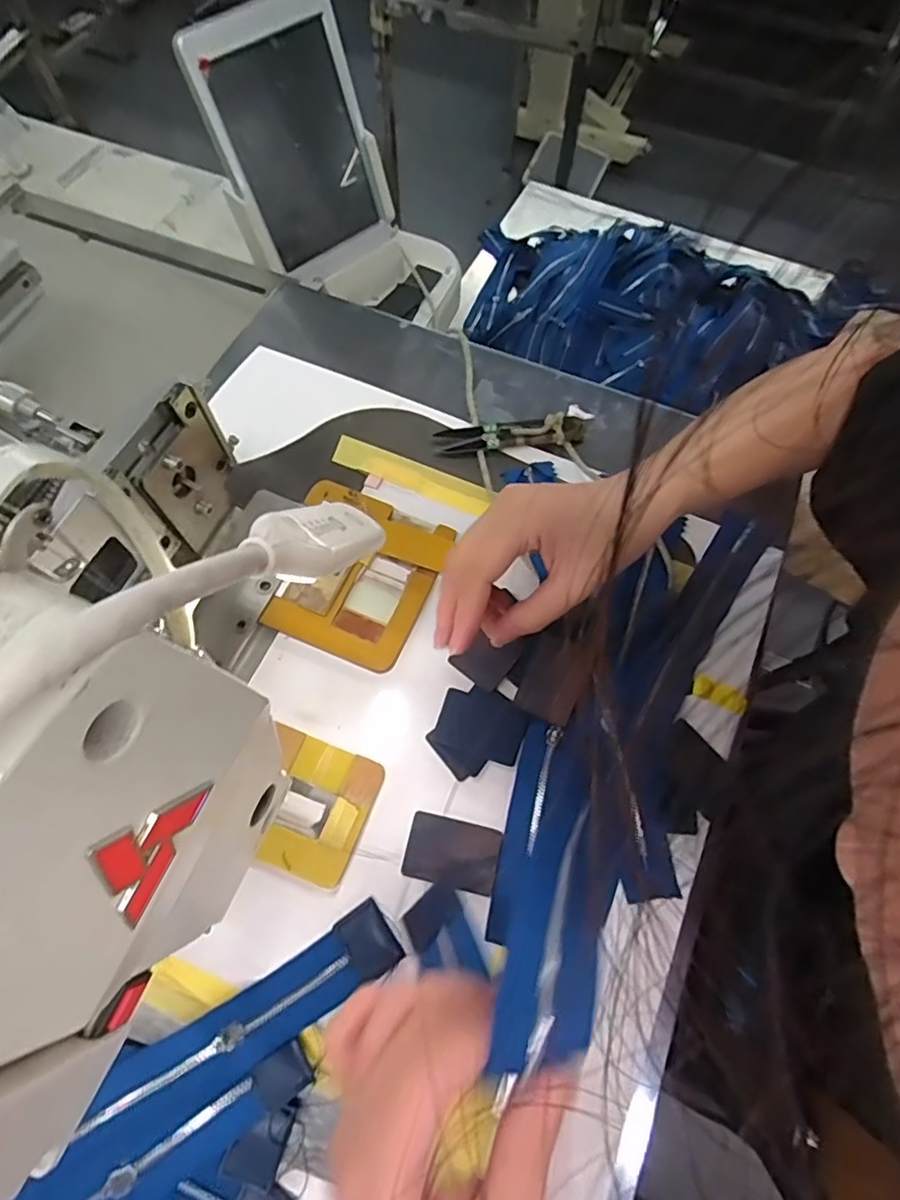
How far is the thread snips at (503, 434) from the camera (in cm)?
45.0
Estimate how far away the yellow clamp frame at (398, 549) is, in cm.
40.2
